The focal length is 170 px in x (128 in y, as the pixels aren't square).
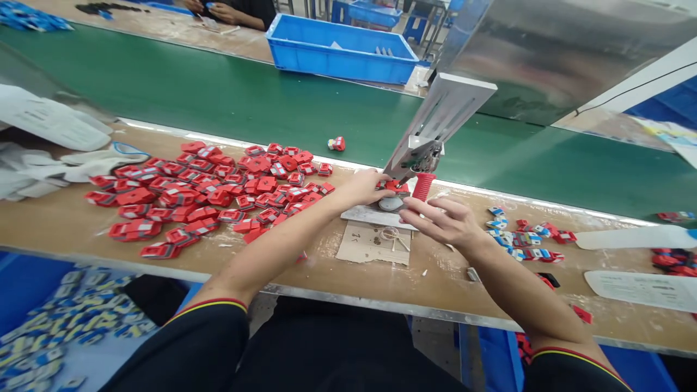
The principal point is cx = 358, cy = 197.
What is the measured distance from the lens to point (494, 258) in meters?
0.248

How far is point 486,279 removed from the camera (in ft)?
0.879

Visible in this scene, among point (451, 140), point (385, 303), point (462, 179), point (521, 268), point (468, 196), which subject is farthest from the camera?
point (462, 179)

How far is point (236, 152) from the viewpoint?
0.475 metres

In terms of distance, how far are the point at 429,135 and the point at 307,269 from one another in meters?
0.394

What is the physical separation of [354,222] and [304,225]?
17.4 cm

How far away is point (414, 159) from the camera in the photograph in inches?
11.11

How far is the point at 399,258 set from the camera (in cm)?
37.0

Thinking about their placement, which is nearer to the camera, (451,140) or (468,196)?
(468,196)

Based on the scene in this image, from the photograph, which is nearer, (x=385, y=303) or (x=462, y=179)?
(x=385, y=303)

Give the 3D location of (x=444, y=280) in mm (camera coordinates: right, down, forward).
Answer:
(185, 237, 367)

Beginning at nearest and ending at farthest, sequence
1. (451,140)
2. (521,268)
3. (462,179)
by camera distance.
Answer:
(521,268), (451,140), (462,179)

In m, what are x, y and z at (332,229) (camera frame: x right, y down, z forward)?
(-0.059, 0.098, 0.395)

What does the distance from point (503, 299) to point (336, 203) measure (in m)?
0.320

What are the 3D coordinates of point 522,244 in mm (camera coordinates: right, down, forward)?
(414, 160, 429)

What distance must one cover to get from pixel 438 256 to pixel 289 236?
0.341m

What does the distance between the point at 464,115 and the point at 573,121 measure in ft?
4.206

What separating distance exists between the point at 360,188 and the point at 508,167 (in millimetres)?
1333

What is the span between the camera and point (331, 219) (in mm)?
268

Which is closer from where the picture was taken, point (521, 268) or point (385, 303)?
point (521, 268)

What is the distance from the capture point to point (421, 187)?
22.3cm

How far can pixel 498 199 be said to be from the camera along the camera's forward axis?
0.509 m

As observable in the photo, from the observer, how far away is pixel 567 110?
0.767 meters
